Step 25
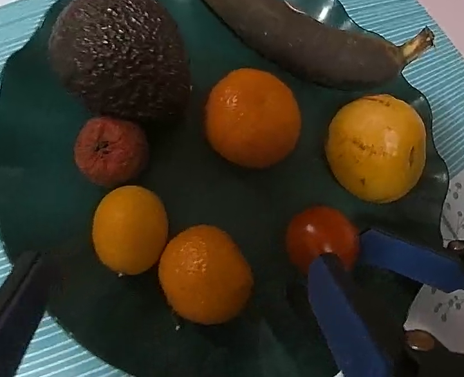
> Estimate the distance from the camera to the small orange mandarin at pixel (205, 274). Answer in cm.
14.3 centimeters
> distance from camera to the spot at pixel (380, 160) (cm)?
17.2 centimeters
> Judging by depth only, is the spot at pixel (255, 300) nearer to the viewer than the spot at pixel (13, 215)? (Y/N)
N
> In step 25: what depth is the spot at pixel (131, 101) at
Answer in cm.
15.8 centimeters
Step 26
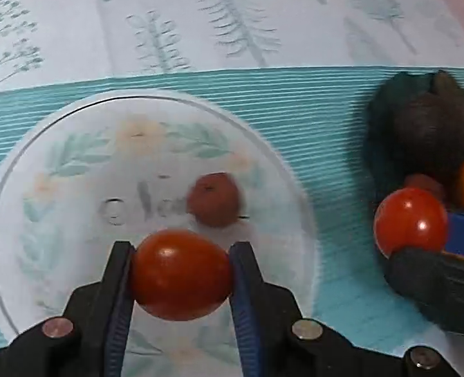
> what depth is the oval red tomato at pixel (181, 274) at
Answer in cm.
10.5 centimeters
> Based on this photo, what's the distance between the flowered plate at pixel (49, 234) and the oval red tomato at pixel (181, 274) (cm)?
12.9 centimeters
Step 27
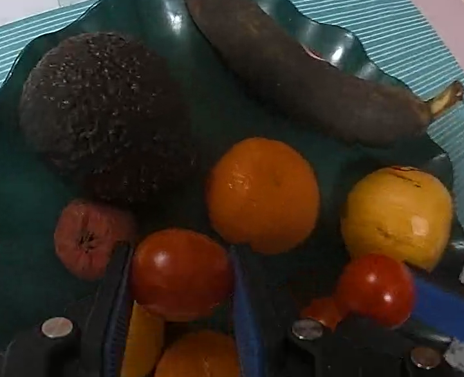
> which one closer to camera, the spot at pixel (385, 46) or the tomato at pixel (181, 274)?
the tomato at pixel (181, 274)
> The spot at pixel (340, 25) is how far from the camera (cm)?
25.3 centimeters
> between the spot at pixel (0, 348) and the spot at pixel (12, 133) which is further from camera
the spot at pixel (12, 133)
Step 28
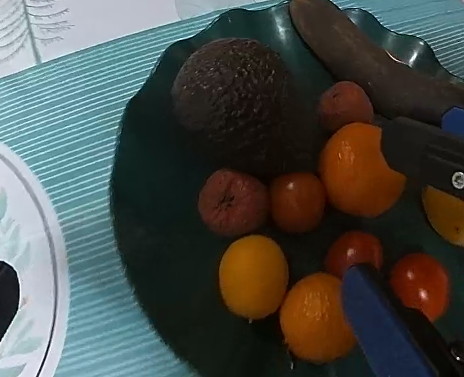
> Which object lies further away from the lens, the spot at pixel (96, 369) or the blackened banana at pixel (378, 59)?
the blackened banana at pixel (378, 59)
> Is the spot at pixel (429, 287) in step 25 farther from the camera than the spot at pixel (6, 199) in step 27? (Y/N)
Y
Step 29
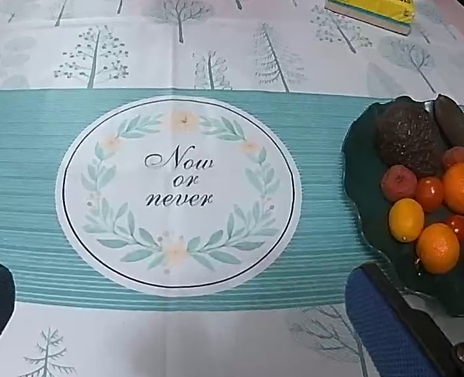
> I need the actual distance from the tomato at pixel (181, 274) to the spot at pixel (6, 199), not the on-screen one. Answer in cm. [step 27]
8.4 centimeters
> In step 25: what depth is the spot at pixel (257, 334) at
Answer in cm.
16.4 centimeters
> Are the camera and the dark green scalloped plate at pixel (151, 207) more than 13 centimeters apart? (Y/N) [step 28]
Y
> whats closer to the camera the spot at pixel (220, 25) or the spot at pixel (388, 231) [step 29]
the spot at pixel (388, 231)
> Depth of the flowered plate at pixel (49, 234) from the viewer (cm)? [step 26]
20.2 centimeters
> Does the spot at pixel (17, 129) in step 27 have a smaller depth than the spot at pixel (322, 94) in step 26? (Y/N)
Y
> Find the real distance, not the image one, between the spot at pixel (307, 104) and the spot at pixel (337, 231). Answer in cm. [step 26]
10.4 centimeters
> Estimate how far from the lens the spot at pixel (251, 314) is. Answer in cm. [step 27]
8.9 centimeters
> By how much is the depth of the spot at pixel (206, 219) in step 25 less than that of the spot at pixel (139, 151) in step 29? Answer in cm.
15.2 centimeters
